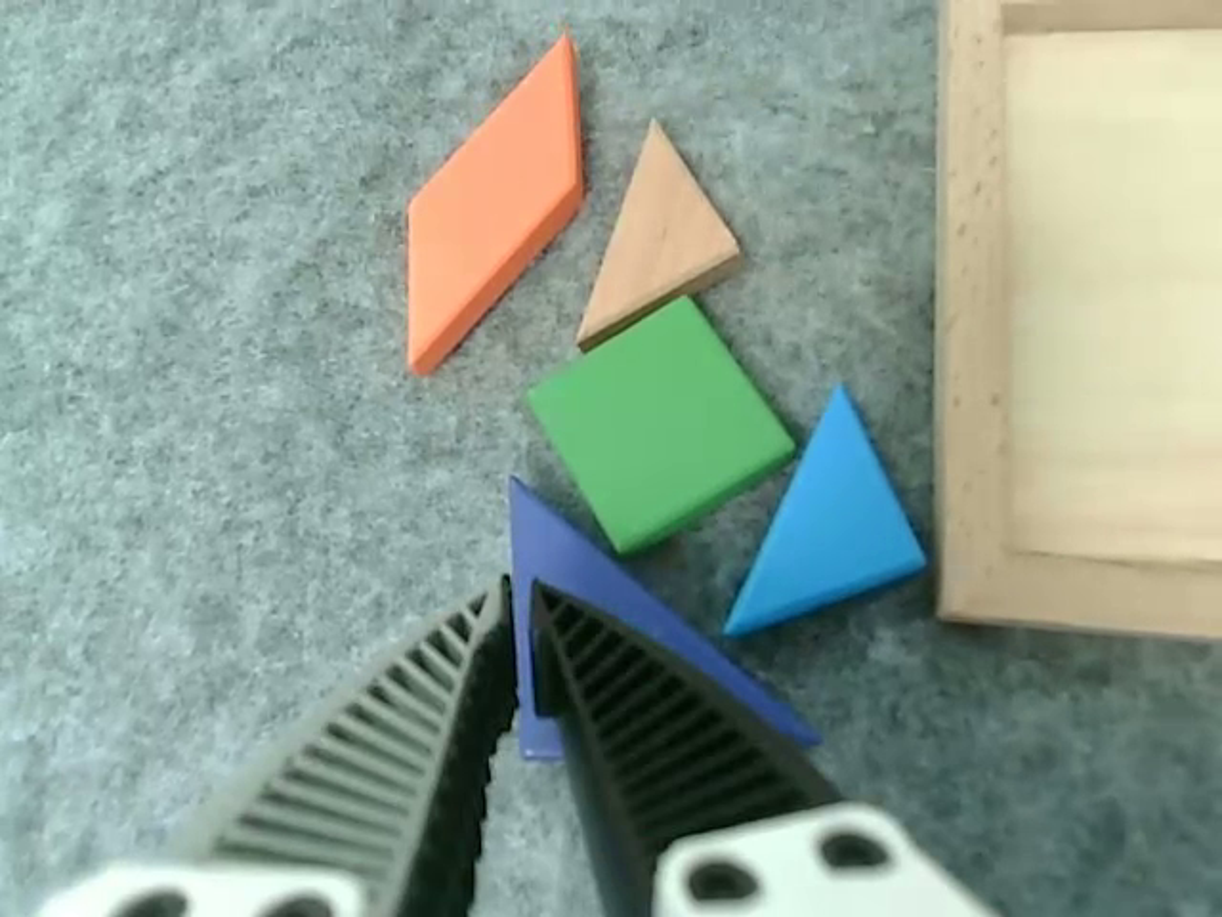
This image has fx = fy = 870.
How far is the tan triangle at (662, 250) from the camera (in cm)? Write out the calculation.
Physical size ≈ 2.4 cm
Edges: (613, 233), (730, 274)
Size in pixels = √((730 − 613)² + (274 − 233)²) = 124 px
Distance = focal length × physical size ÷ size in pixels = 870 × 2.4 ÷ 124 = 16.8 cm
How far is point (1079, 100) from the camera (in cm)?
14.9
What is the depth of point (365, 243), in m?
0.180
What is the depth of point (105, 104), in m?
0.198
